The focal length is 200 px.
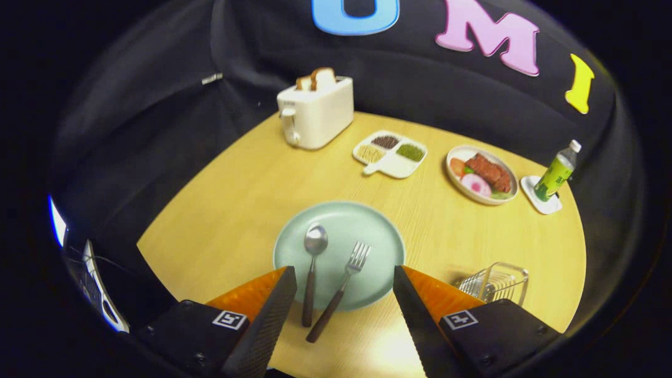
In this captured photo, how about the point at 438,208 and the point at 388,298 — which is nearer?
the point at 388,298

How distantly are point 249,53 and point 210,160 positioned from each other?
61.1 centimetres

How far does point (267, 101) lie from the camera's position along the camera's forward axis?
2.633 feet

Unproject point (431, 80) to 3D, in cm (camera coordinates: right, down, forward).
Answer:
(28.6, -38.7, 49.1)

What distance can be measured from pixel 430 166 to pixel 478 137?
30.8 cm

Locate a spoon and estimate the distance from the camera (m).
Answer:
(311,263), 0.297 m

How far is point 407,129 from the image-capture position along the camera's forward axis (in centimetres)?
61.4

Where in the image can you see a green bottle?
[558,172]

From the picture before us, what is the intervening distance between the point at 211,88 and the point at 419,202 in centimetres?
99.4

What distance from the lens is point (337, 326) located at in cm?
22.7

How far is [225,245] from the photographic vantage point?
1.104 ft

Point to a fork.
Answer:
[344,286]

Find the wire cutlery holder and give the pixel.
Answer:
[497,283]

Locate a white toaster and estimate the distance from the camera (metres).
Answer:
(316,112), 0.445 metres

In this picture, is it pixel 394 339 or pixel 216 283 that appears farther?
pixel 216 283

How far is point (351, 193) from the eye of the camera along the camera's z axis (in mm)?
413

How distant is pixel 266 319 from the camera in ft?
0.248

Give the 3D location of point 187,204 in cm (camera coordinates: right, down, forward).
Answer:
(-38.6, 4.3, 42.1)

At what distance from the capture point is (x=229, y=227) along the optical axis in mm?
367

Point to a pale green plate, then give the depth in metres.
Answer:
(369, 224), 0.341 metres

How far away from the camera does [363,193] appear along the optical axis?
408 millimetres

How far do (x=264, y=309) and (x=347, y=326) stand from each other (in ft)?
0.707

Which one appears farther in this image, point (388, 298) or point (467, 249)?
point (467, 249)
